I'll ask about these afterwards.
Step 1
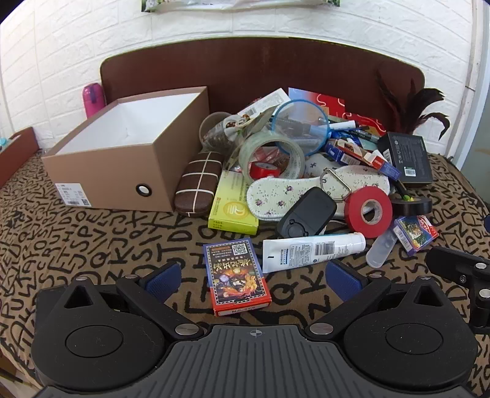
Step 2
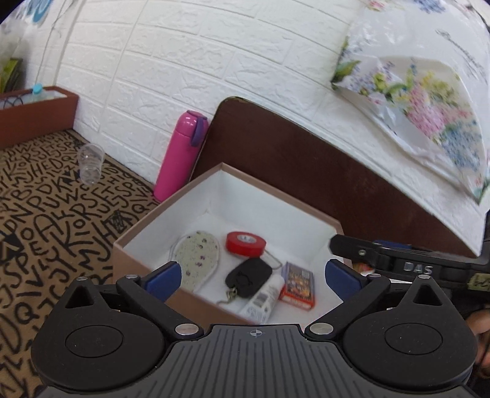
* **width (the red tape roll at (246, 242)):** 0.070 m
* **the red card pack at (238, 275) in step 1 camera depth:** 0.239 m
